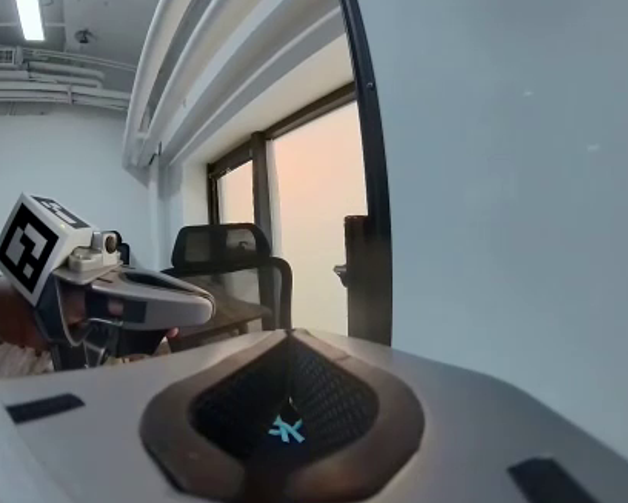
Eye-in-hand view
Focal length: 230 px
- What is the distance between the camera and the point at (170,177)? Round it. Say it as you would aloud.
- two hundred thirty-six centimetres
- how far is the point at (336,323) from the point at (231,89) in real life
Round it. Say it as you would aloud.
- one hundred fifty-four centimetres
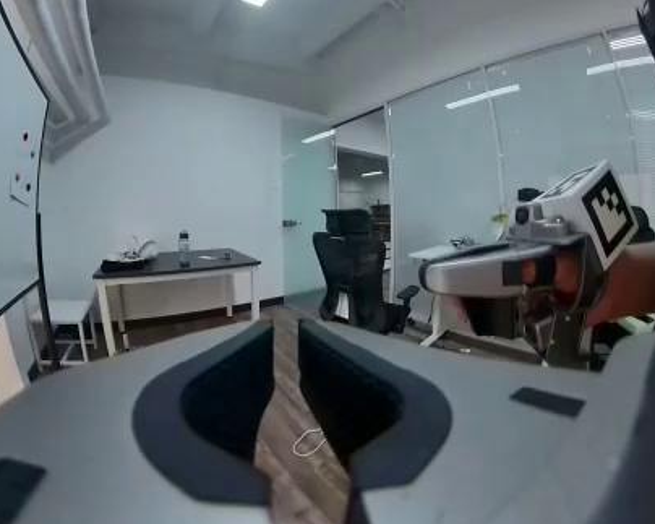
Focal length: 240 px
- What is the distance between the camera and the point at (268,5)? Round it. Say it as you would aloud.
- one hundred sixty-three centimetres
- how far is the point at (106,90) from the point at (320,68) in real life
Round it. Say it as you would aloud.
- two hundred ninety-one centimetres
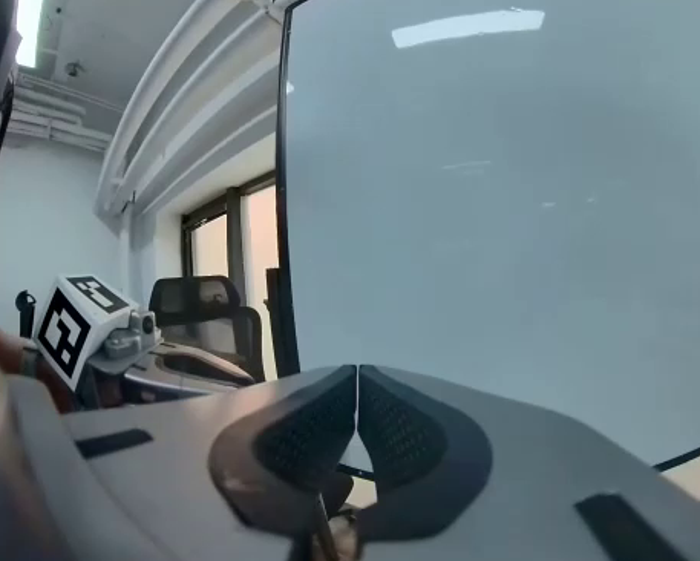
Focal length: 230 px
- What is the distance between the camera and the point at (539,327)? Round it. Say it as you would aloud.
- nineteen centimetres
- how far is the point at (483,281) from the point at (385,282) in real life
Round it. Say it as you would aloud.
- eleven centimetres
